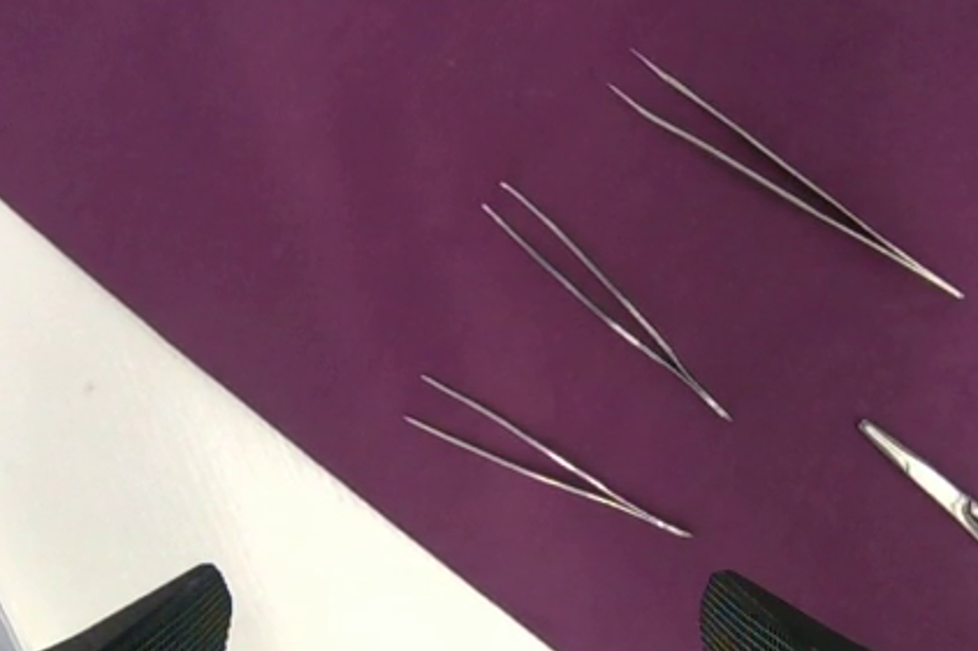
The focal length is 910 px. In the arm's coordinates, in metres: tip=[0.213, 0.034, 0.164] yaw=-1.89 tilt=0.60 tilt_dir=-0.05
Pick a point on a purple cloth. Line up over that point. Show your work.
Purple cloth: pixel (260, 107)
Where the gripper would land: (551, 395)
Error right in the image ≈ -0.092 m
Error up in the image ≈ 0.088 m
Image right, in the arm's axes = (cos(yaw), sin(yaw)) = (cos(-1.89), sin(-1.89)) = (-0.314, -0.949)
Image up, in the arm's axes = (-sin(yaw), cos(yaw)) = (0.949, -0.314)
Move = error right * image right + error up * image up = -0.092 * (-0.314, -0.949) + 0.088 * (0.949, -0.314) = (0.112, 0.060) m
Target = tip + move = (0.213, 0.034) + (0.112, 0.060) = (0.325, 0.094) m
Distance to move = sqrt(0.112^2 + 0.060^2) = 0.127 m
Lined up before the move (within 0.02 m)? 0.127 >= 0.02, so no
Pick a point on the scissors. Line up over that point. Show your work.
Scissors: pixel (972, 515)
Where the gripper would land: (551, 395)
Error right in the image ≈ 0.134 m
Error up in the image ≈ -0.034 m
Image right, in the arm's axes = (cos(yaw), sin(yaw)) = (cos(-1.89), sin(-1.89)) = (-0.314, -0.949)
Image up, in the arm's axes = (-sin(yaw), cos(yaw)) = (0.949, -0.314)
Move = error right * image right + error up * image up = 0.134 * (-0.314, -0.949) + (-0.034) * (0.949, -0.314) = (-0.074, -0.116) m
Target = tip + move = (0.213, 0.034) + (-0.074, -0.116) = (0.139, -0.082) m
Distance to move = sqrt((-0.074)^2 + (-0.116)^2) = 0.138 m
Lined up before the move (within 0.02 m)? 0.138 >= 0.02, so no
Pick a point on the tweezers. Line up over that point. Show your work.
Tweezers: pixel (606, 496)
Where the gripper would land: (551, 395)
Error right in the image ≈ 0.019 m
Error up in the image ≈ -0.034 m
Image right, in the arm's axes = (cos(yaw), sin(yaw)) = (cos(-1.89), sin(-1.89)) = (-0.314, -0.949)
Image up, in the arm's axes = (-sin(yaw), cos(yaw)) = (0.949, -0.314)
Move = error right * image right + error up * image up = 0.019 * (-0.314, -0.949) + (-0.034) * (0.949, -0.314) = (-0.038, -0.007) m
Target = tip + move = (0.213, 0.034) + (-0.038, -0.007) = (0.175, 0.027) m
Distance to move = sqrt((-0.038)^2 + (-0.007)^2) = 0.039 m
Lined up before the move (within 0.02 m)? 0.039 >= 0.02, so no
